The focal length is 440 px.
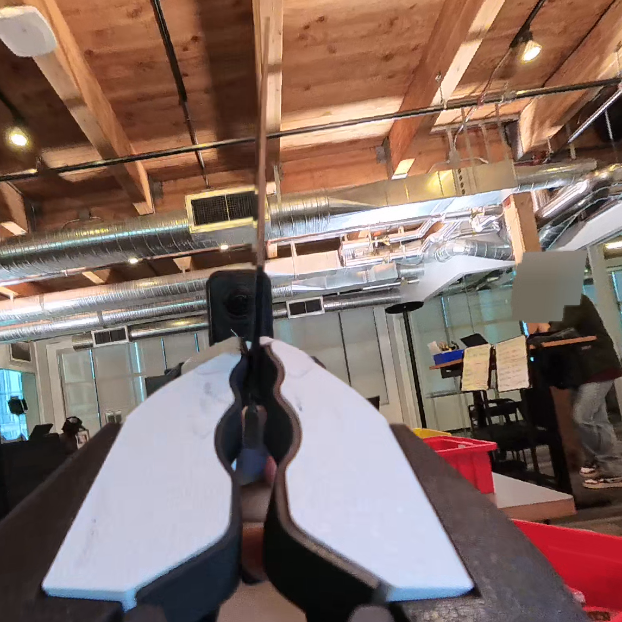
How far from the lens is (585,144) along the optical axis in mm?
4910

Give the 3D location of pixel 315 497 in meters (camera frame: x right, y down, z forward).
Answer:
(0.000, 0.034, 0.074)

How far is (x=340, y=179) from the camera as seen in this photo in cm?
480.3

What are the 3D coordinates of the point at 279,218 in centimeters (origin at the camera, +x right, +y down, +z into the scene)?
(-32.9, -75.0, 401.7)

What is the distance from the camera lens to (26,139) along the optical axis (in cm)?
319.8

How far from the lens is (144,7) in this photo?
281.2cm

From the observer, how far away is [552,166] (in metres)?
4.448

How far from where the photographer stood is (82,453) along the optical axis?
0.257ft

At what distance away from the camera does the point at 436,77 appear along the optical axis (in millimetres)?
3572

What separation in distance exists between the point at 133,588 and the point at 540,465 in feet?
16.673

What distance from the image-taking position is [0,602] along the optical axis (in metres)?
0.050

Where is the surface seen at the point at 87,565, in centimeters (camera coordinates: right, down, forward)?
(-3.4, 3.9, 5.7)

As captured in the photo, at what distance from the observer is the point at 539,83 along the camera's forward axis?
14.550ft
